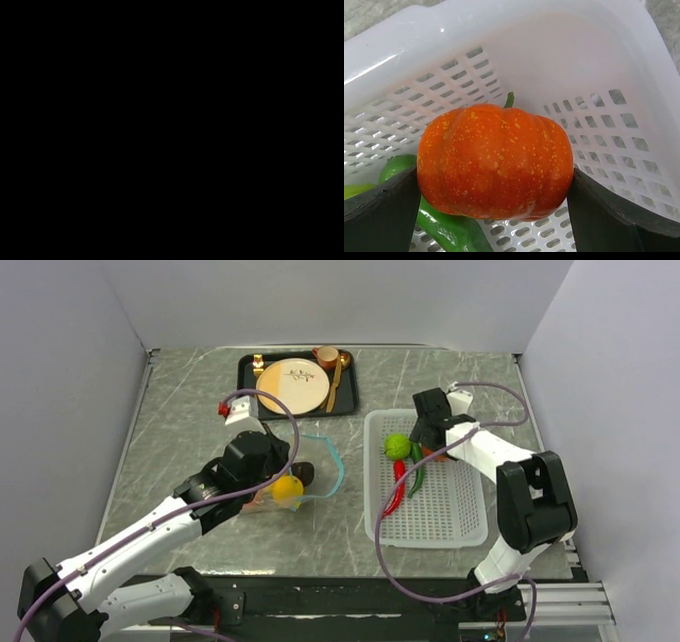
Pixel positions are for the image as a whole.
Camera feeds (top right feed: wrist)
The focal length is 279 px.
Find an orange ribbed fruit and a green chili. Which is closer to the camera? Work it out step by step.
Orange ribbed fruit: pixel (494, 158), depth: about 10.5 cm
Green chili: pixel (470, 248), depth: about 17.2 cm
Compare the depths: 10.5 < 17.2
Closer: orange ribbed fruit
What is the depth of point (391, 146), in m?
0.154
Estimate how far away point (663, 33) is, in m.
0.188
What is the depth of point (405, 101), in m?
0.111
